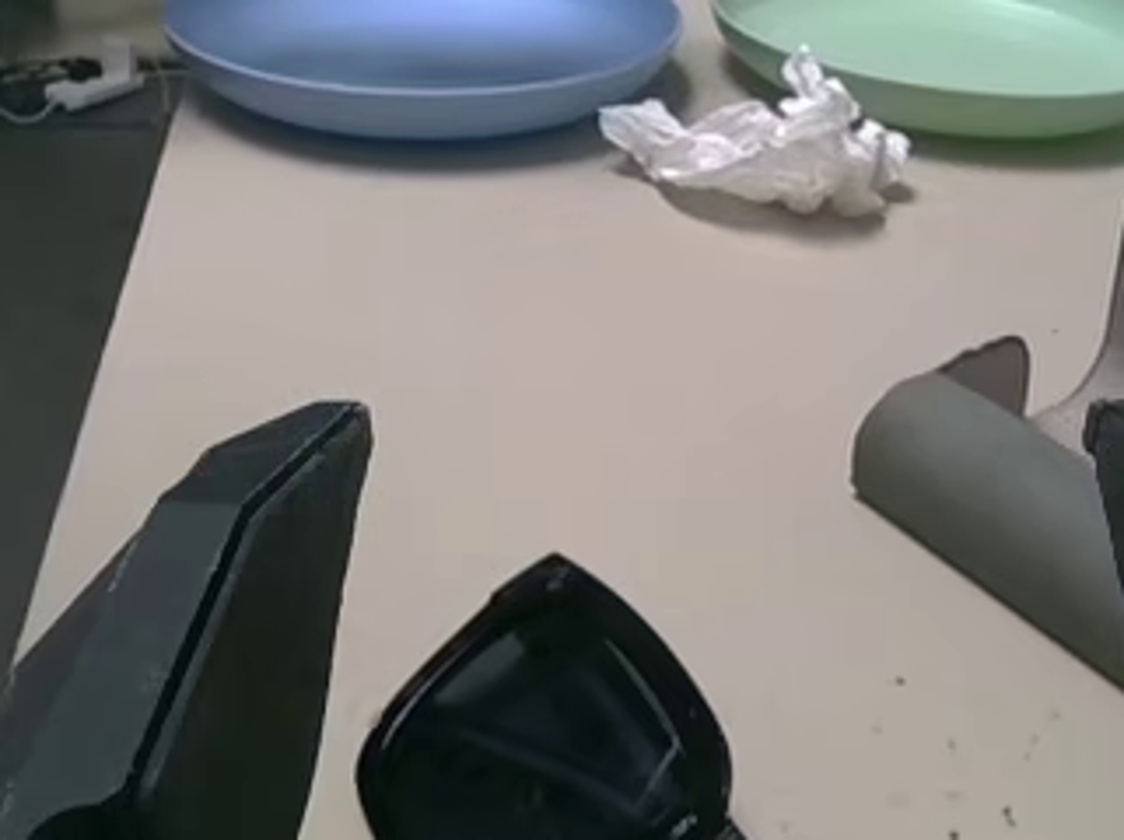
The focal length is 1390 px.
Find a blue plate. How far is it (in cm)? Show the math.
Location: (400, 36)
Edge pixels: (173, 40), (677, 40)
Apparent size = 677 − 173 = 504 px
Physical size ≈ 17.9 cm
Depth = focal length × physical size ÷ apparent size = 1390 × 17.9 ÷ 504 = 49.4 cm
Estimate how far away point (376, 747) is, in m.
0.22
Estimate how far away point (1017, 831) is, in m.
0.22
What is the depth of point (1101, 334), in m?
0.37
